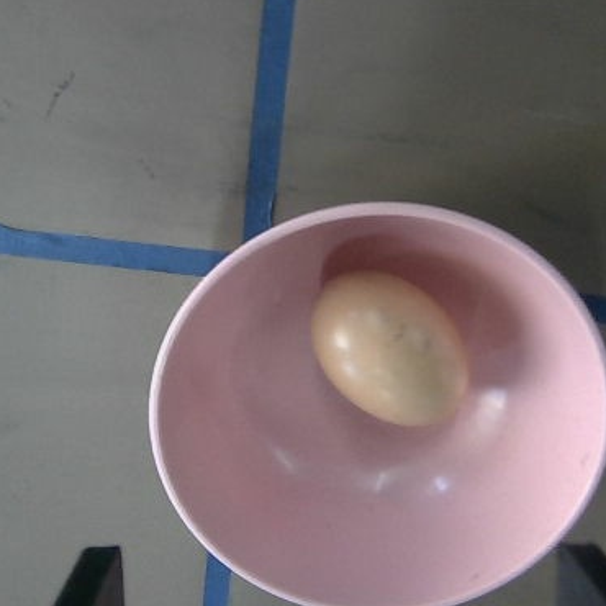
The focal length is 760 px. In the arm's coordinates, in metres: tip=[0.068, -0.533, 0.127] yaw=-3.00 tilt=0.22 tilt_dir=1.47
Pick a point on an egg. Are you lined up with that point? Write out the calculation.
Egg: at (390, 346)
Going straight down, the gripper lands at: (328, 382)
Error right in the picture ~ 0.019 m
Error up in the picture ~ 0.015 m
Picture right, in the arm's axes = (cos(yaw), sin(yaw)) = (cos(-3.00), sin(-3.00)) = (-0.990, -0.141)
Picture up, in the arm's axes = (-sin(yaw), cos(yaw)) = (0.141, -0.990)
Move = error right * picture right + error up * picture up = 0.019 * (-0.990, -0.141) + 0.015 * (0.141, -0.990) = (-0.017, -0.018) m
Target = tip + move = (0.068, -0.533) + (-0.017, -0.018) = (0.051, -0.551) m
Distance to move = sqrt((-0.017)**2 + (-0.018)**2) = 0.025 m
Lined up (within 0.02 m)? 0.025 >= 0.02, so no
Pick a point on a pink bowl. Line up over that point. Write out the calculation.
Pink bowl: at (287, 523)
Going straight down, the gripper lands at: (328, 382)
Error right in the picture ~ -0.014 m
Error up in the picture ~ -0.050 m
Picture right, in the arm's axes = (cos(yaw), sin(yaw)) = (cos(-3.00), sin(-3.00)) = (-0.990, -0.141)
Picture up, in the arm's axes = (-sin(yaw), cos(yaw)) = (0.141, -0.990)
Move = error right * picture right + error up * picture up = -0.014 * (-0.990, -0.141) + (-0.050) * (0.141, -0.990) = (0.007, 0.051) m
Target = tip + move = (0.068, -0.533) + (0.007, 0.051) = (0.075, -0.482) m
Distance to move = sqrt(0.007**2 + 0.051**2) = 0.051 m
Lined up already (within 0.02 m)? 0.051 >= 0.02, so no
